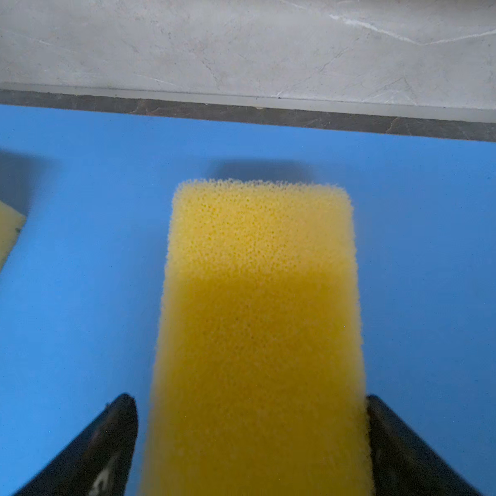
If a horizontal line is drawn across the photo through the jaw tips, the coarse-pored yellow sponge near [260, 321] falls above it.
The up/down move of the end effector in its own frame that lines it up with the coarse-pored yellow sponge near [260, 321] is 25 millimetres up.
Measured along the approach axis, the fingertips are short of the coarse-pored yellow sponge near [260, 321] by 11 millimetres.
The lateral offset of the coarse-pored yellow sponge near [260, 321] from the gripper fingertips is 5 millimetres to the right.
